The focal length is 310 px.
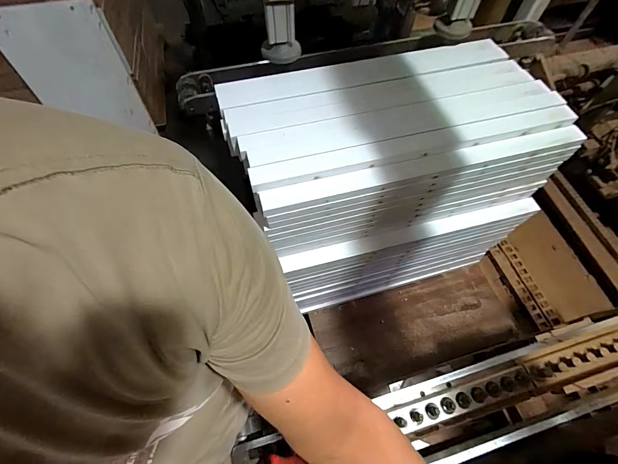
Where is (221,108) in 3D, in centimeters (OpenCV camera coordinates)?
(-20.8, -29.3, 74.0)

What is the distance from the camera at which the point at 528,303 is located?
1.34 metres

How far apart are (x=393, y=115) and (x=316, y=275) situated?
455mm

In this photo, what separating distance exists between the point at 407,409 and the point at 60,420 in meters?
0.57

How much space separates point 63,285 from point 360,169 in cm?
59.7

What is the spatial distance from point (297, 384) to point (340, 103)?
0.65 meters

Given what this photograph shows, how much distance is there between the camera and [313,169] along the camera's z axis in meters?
0.65

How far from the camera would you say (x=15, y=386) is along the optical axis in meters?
0.13

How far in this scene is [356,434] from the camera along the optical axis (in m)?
0.31

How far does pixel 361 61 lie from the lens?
804 millimetres

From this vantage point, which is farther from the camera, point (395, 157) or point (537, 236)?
point (537, 236)

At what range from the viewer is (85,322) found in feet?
0.48

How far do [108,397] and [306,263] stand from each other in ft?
2.18

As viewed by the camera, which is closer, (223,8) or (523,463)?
(523,463)

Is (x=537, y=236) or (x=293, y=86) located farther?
(x=537, y=236)

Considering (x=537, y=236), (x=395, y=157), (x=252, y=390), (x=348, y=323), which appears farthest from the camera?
(x=537, y=236)

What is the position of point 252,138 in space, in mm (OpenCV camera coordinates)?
(-123, -205, 682)

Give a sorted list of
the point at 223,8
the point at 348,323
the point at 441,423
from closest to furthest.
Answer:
the point at 441,423
the point at 348,323
the point at 223,8

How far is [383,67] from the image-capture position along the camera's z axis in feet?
2.59

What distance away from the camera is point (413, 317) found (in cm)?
112.2

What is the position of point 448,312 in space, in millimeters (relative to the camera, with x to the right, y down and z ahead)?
(506, 292, 1129)

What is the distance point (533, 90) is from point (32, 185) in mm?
960

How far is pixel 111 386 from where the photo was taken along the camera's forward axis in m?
0.16
